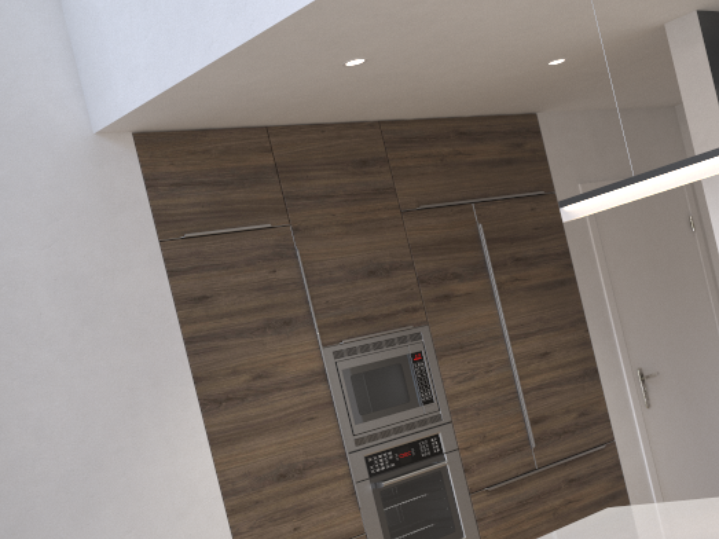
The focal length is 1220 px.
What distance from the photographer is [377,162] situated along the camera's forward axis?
5.24m

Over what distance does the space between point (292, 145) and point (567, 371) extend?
5.78 feet

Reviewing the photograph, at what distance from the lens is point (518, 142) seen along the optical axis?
5853 millimetres

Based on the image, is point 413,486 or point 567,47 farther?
point 413,486

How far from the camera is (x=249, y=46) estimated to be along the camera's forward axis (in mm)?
3754

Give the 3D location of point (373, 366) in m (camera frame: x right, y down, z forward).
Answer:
(0.10, 0.68, 8.50)

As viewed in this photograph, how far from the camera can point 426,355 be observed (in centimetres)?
518

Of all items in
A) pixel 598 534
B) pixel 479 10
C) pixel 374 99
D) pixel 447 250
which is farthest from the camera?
pixel 447 250

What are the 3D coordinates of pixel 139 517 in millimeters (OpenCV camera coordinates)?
(-745, 845, 4183)

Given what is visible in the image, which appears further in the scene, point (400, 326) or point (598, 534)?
point (400, 326)

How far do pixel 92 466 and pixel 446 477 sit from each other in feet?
15.5

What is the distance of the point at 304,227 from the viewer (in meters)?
4.91

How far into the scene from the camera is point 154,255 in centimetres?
445

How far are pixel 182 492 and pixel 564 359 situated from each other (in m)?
2.17

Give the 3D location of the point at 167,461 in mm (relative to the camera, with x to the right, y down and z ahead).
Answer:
(-668, 670, 4295)

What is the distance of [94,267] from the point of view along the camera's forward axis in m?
4.29

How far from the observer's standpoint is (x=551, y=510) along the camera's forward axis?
5.47 m

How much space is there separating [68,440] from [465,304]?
1.97m

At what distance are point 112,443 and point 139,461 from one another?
0.39ft

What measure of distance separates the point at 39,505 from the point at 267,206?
4.81 feet

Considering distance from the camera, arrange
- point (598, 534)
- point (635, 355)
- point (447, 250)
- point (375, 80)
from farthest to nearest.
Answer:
point (635, 355), point (447, 250), point (375, 80), point (598, 534)

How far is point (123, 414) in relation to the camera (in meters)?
4.24

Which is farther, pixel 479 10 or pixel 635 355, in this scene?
pixel 635 355
